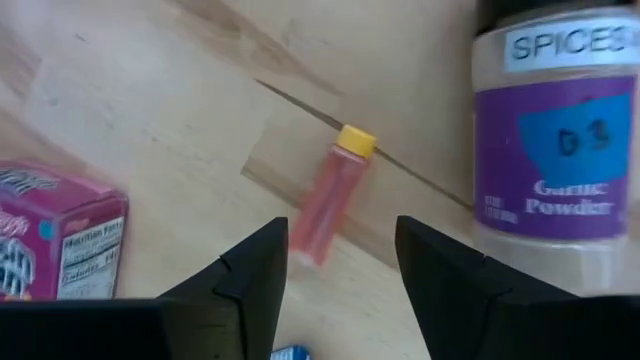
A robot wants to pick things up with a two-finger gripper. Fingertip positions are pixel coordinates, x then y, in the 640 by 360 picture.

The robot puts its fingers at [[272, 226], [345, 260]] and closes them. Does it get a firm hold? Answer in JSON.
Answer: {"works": true}

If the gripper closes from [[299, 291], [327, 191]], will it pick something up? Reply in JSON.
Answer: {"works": false, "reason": "finger_hits_object"}

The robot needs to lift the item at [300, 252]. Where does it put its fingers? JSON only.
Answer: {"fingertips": [[288, 180], [367, 217]]}

